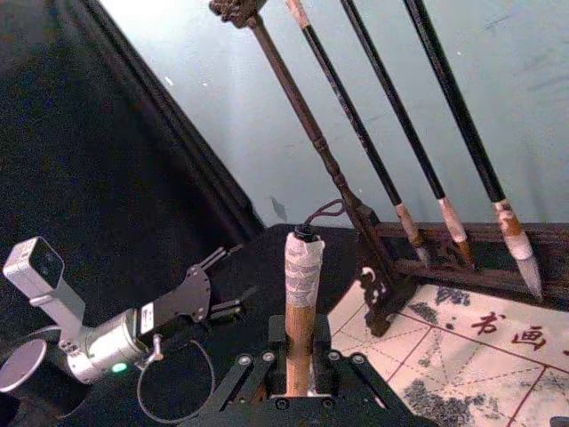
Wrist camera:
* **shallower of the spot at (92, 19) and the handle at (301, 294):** The handle at (301, 294).
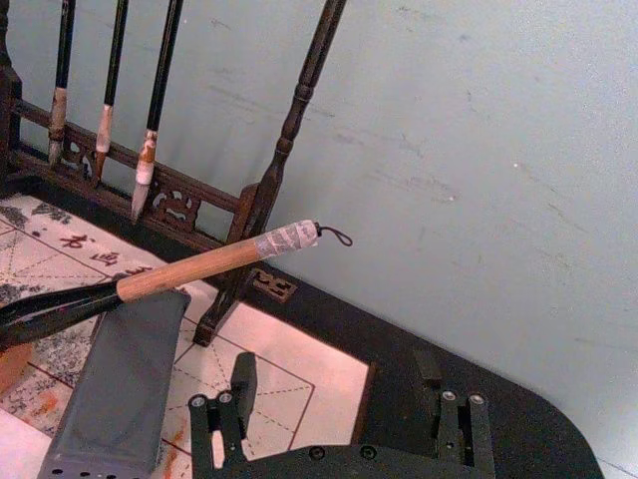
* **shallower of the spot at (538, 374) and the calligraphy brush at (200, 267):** The calligraphy brush at (200, 267).
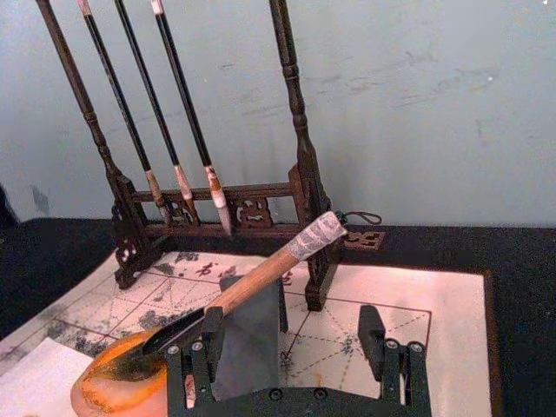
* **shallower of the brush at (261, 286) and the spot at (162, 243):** The brush at (261, 286).
